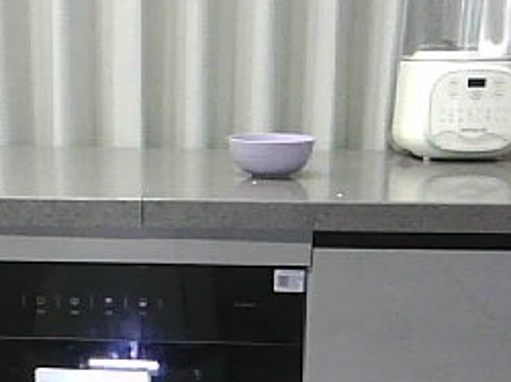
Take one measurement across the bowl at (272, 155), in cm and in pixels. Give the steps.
True size ≈ 11.2 cm
Endpoints: (234, 155), (309, 155)
Size in the image = 309 - 234 = 75 px
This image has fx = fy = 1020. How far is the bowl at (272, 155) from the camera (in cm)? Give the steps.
Depth = focal length * true size / size in the image = 1020 * 11.2 / 75 = 152.3 cm
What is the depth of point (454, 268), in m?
1.346
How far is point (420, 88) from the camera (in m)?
1.716
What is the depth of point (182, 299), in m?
1.391
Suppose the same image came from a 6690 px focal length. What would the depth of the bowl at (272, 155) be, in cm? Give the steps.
Depth = focal length * true size / size in the image = 6690 * 11.2 / 75 = 999.0 cm
